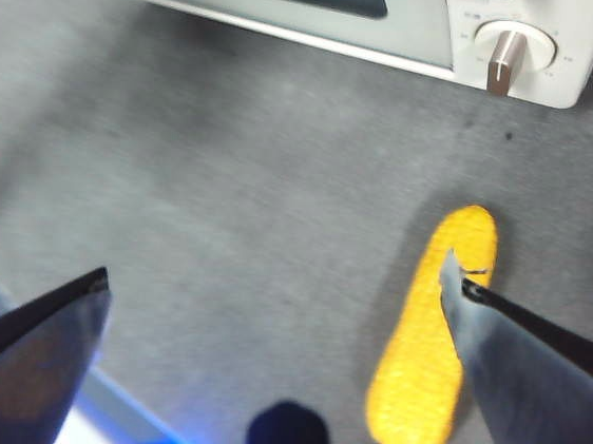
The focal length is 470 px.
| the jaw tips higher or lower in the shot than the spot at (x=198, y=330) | Higher. |
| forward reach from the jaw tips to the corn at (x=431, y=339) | 9 cm. |
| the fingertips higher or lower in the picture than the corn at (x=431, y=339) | Higher. |
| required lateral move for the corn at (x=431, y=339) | Right. |
